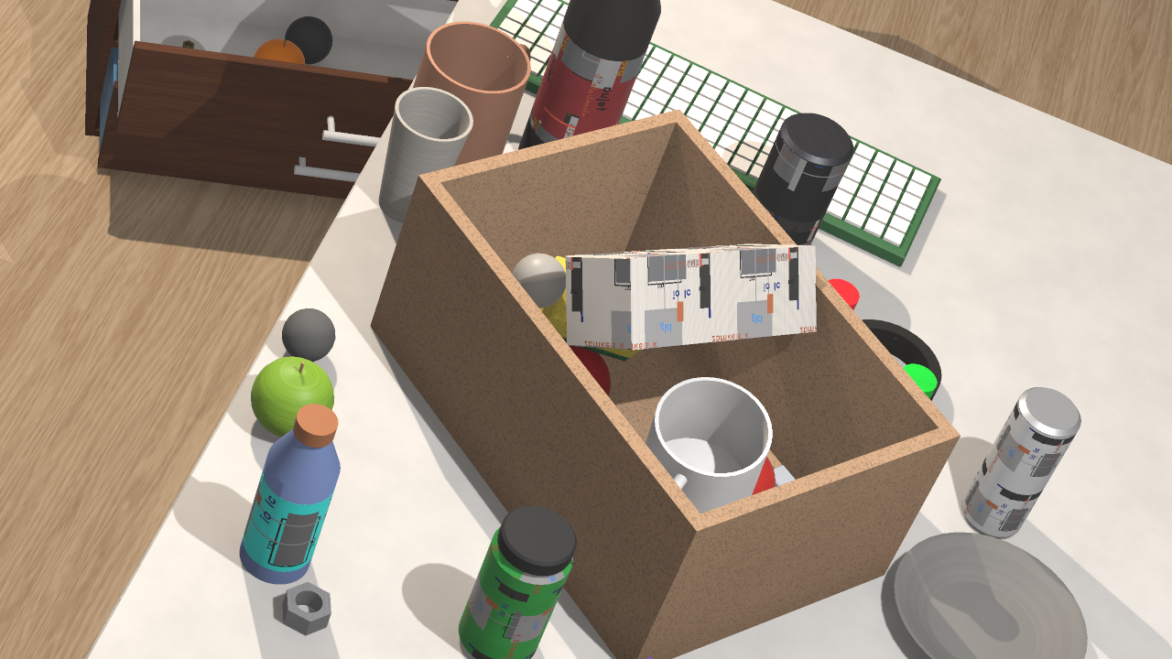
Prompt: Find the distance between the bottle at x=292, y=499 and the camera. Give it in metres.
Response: Roughly 2.0 m.

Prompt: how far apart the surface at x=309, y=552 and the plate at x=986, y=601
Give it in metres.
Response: Just about 0.6 m.

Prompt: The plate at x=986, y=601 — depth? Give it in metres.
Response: That's 2.3 m.

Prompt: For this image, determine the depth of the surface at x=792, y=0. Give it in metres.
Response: 4.0 m or so.

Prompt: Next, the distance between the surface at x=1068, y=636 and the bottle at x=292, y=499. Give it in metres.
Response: Best guess: 0.6 m.

